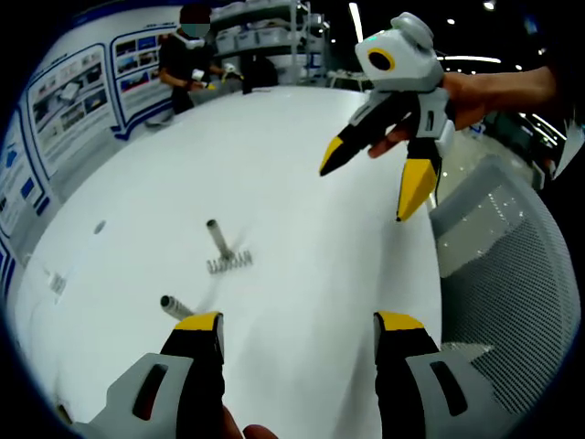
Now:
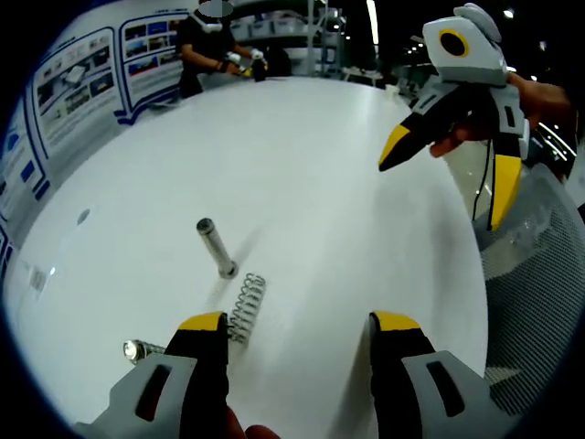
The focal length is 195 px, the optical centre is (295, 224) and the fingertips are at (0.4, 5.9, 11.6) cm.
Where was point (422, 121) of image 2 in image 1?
[356, 131]
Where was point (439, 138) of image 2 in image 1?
[374, 142]
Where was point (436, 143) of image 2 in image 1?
[372, 146]
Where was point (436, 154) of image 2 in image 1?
[373, 155]
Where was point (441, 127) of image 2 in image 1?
[375, 133]
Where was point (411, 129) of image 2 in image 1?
[345, 139]
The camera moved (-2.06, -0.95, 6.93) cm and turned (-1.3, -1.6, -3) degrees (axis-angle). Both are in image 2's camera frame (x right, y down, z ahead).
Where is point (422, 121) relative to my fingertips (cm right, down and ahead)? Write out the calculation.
In image 1: (356, 131)
Lens distortion: too large to triangulate
Depth by eye ≈ 12.8 cm
Right of the camera ≈ 11.4 cm
Down from the camera ≈ -9.2 cm
Offset = (right, down, depth) - fingertips = (11.4, -9.2, 12.8) - (0.4, 5.9, 11.6) = (11.0, -15.1, 1.2) cm
Between the fingers? no
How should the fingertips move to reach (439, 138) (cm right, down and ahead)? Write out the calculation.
In image 1: (374, 142)
Lens distortion: too large to triangulate
Depth by eye ≈ 14.0 cm
Right of the camera ≈ 14.3 cm
Down from the camera ≈ -8.5 cm
Offset = (right, down, depth) - fingertips = (14.3, -8.5, 14.0) - (0.4, 5.9, 11.6) = (13.9, -14.4, 2.4) cm
Between the fingers? no
